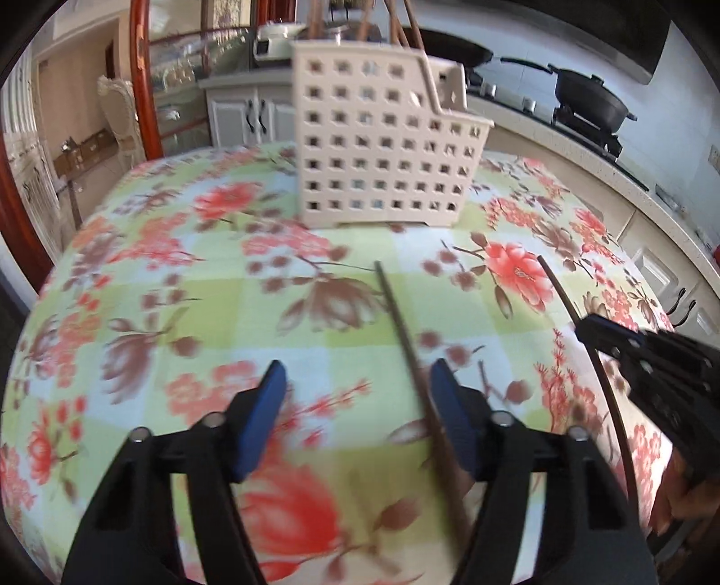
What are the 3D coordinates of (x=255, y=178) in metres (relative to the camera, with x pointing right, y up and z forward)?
(-0.120, 0.137, 0.286)

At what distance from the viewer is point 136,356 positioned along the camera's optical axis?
0.447 ft

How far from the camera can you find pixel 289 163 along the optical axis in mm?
316

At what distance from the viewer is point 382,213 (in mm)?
224

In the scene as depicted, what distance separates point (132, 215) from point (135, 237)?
58mm

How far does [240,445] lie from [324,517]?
0.069m

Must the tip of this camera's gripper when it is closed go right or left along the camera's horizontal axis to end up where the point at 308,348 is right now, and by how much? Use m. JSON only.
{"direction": "left", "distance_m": 0.029}

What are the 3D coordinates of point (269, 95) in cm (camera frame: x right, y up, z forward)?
(-29.1, 65.4, 69.9)

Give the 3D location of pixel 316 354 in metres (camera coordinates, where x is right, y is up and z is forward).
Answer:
(-0.024, -0.033, 0.154)

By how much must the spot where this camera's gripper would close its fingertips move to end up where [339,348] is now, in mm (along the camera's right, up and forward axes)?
(-11, 4, 27)

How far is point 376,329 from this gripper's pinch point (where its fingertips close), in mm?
42

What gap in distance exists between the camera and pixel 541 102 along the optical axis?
686 millimetres

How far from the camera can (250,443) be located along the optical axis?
7.3cm

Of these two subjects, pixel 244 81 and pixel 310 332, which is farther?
pixel 244 81

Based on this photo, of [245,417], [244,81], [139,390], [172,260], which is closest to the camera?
[245,417]

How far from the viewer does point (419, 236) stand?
233mm

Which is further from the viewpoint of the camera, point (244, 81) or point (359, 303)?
point (244, 81)

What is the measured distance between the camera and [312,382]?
14.4 cm

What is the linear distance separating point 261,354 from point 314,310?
4.4 centimetres

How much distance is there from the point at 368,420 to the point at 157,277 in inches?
7.49

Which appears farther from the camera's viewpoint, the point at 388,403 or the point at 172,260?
the point at 172,260

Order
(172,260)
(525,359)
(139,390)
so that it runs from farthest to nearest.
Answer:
(172,260), (525,359), (139,390)

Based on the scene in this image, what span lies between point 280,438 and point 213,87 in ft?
4.095

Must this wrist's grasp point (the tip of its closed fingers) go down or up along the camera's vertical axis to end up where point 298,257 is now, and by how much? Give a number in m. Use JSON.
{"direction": "up", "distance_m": 0.064}

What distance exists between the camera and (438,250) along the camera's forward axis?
224 millimetres

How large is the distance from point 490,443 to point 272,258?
7.27 inches

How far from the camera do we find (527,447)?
61 mm
